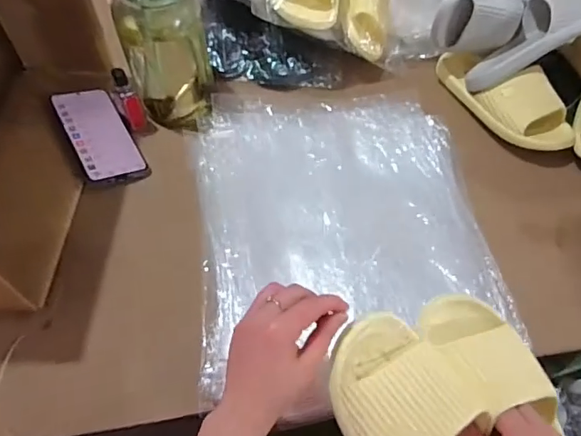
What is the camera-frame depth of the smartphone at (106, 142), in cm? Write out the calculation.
Edges: (78, 91), (121, 181)
Real size across the line of sight ≈ 13.4 cm
Size in pixels = sqrt((121 - 78)^2 + (181 - 91)^2) = 100 px
Focal length ≈ 470 px
Distance from the camera = focal length * real size / size in pixels = 470 * 13.4 / 100 = 63.0 cm
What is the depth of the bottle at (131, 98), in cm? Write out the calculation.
Edges: (112, 68), (144, 132)
Real size across the line of sight ≈ 9.7 cm
Size in pixels = sqrt((144 - 112)^2 + (132 - 68)^2) = 72 px
Distance from the camera = focal length * real size / size in pixels = 470 * 9.7 / 72 = 63.3 cm
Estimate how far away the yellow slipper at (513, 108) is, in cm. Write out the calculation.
Edges: (439, 58), (572, 146)
Real size across the line of sight ≈ 25.2 cm
Size in pixels = sqrt((572 - 439)^2 + (146 - 58)^2) = 159 px
Distance from the camera = focal length * real size / size in pixels = 470 * 25.2 / 159 = 74.5 cm
